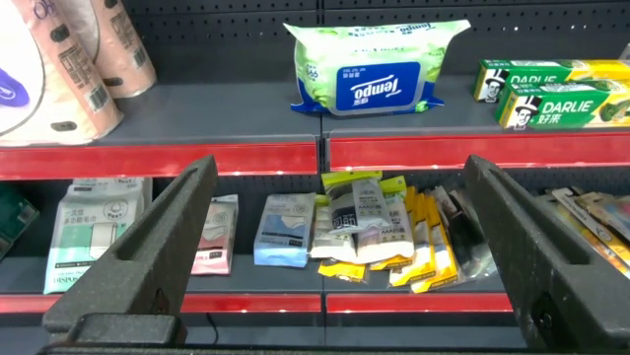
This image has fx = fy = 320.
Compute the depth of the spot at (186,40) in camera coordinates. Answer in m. Close to 0.596 m.
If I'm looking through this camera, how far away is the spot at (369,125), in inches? It's about 15.4 in away.
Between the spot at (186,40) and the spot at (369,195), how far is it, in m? Around 0.488 m, point to point.
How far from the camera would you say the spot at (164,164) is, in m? It's roughly 0.396 m from the lens.
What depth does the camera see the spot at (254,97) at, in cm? Close to 46.1 cm.
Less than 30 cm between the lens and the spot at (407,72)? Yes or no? No.
